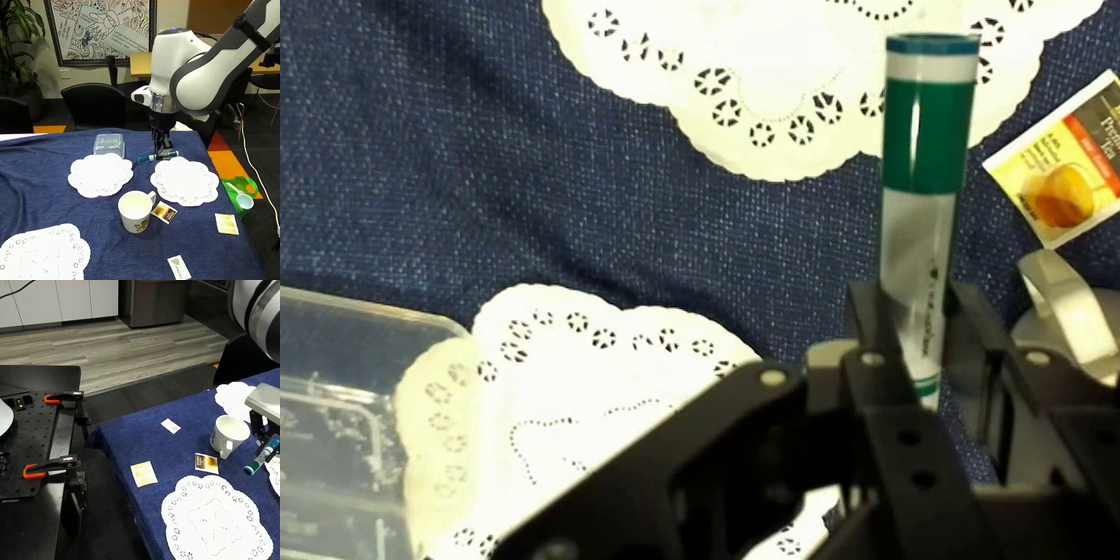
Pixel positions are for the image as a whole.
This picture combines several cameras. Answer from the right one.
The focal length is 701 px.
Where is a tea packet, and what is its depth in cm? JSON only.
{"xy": [1075, 160], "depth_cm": 31.0}
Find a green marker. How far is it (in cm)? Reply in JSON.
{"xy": [922, 213], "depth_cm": 15.3}
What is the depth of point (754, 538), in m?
0.117
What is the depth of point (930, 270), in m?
0.157
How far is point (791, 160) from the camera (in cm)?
31.6
